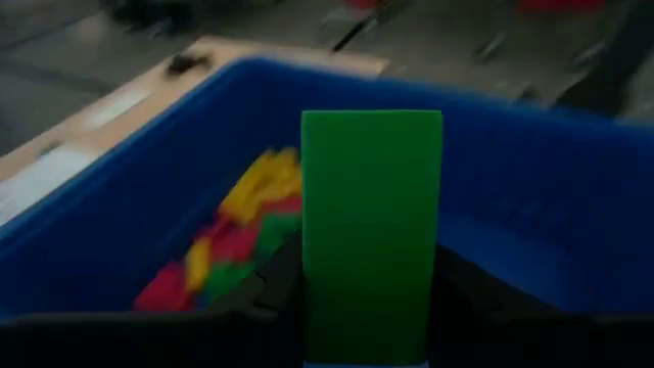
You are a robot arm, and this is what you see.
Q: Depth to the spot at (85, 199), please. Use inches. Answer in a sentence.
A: The depth is 13.2 in.
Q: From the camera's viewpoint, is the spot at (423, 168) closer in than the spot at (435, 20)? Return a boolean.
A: true
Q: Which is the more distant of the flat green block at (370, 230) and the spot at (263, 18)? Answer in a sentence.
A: The spot at (263, 18) is further away.
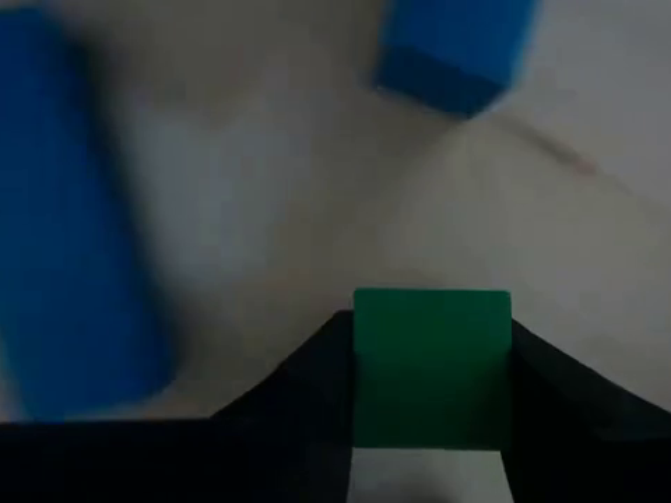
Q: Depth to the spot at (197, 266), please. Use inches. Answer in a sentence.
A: The depth is 4.6 in.
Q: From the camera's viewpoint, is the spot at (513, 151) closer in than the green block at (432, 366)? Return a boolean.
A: false
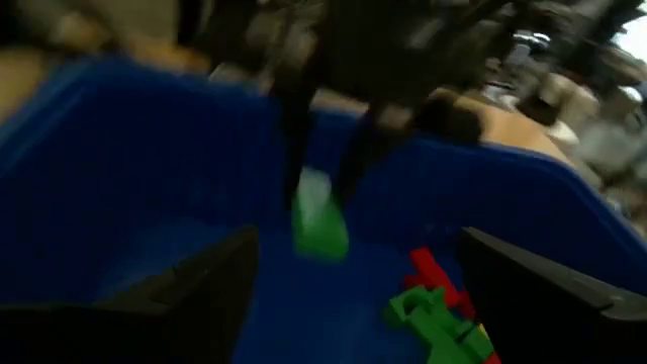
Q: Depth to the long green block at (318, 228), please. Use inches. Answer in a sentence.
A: The depth is 7.7 in.
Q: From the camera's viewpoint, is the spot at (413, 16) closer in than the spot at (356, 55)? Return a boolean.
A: true
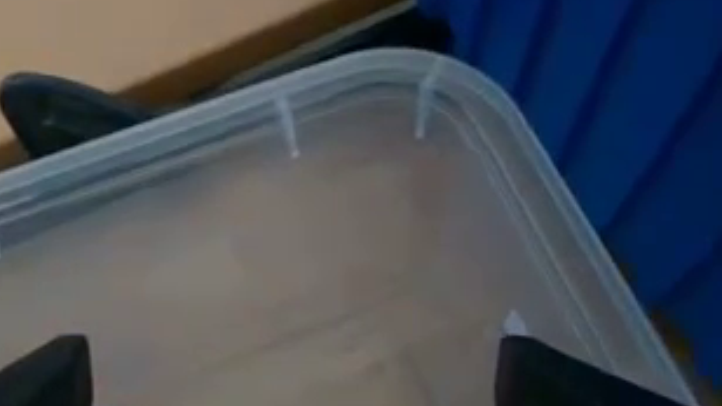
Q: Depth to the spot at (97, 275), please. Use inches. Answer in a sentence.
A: The depth is 13.2 in.
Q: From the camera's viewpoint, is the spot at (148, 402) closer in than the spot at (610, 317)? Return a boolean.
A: false
